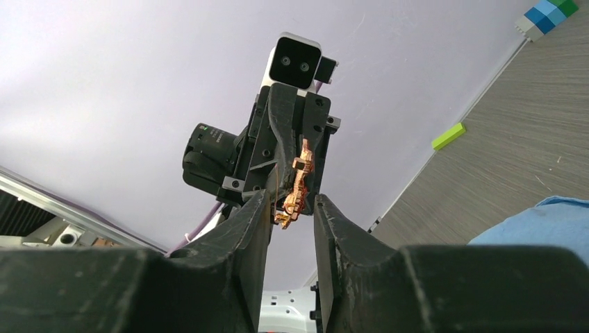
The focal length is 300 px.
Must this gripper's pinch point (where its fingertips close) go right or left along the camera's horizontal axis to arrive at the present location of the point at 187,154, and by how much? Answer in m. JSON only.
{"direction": "left", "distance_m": 0.109}

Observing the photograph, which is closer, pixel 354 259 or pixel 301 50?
pixel 354 259

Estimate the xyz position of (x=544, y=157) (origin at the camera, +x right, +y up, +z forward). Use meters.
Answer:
(0.372, 0.014, 0.446)

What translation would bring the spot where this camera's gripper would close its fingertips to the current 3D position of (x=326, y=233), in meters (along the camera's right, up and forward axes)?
(0.013, -0.004, -0.056)

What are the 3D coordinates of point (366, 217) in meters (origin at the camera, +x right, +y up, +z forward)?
(0.182, -0.130, 0.779)

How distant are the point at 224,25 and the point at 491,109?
56.5 centimetres

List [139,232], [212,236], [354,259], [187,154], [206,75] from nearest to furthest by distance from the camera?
1. [354,259]
2. [212,236]
3. [187,154]
4. [206,75]
5. [139,232]

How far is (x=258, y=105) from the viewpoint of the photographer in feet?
0.833

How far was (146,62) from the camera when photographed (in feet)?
2.032

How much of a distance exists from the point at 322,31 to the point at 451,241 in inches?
18.85

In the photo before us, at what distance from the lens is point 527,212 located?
24.3cm

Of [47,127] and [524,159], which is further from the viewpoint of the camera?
[47,127]

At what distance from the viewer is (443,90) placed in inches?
27.25

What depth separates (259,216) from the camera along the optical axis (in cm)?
11.2

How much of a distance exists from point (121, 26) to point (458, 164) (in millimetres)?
726

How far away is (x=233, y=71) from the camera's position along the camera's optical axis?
2.097ft

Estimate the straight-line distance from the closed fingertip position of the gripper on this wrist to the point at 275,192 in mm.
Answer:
43

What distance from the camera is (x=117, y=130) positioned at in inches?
25.79

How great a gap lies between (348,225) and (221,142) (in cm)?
24.0

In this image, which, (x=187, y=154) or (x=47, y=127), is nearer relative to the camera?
(x=187, y=154)

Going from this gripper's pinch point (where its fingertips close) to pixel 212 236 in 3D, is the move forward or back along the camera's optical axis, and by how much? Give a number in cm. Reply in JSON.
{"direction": "back", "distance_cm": 5.9}

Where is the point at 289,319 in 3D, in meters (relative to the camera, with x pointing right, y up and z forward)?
(-0.011, -0.228, 0.447)

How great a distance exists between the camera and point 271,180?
8.51 inches

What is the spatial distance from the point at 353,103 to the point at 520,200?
372 mm

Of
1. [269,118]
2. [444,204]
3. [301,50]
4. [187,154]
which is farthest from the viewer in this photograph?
[444,204]

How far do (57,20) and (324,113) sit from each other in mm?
640

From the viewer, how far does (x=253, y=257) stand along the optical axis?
0.097 metres
